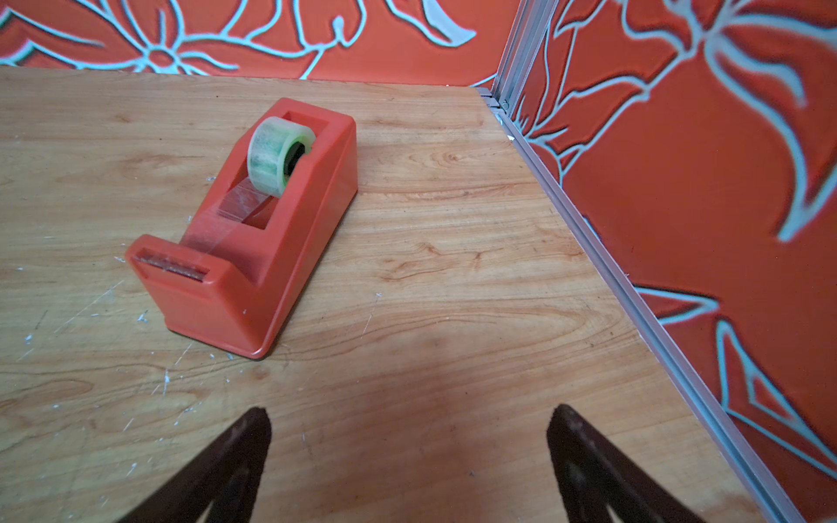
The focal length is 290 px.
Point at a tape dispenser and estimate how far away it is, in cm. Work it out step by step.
Position in the image: (245, 236)
Edge pixels: (180, 333), (307, 104)
Apparent size = sqrt((307 - 180)^2 + (333 - 104)^2) = 262 px
Actual size: about 15.2 cm
Depth = focal length * actual size / apparent size = 290 * 15.2 / 262 = 16.8 cm
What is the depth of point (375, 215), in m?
0.249
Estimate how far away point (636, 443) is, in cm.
17.1
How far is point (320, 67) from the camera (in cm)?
38.9
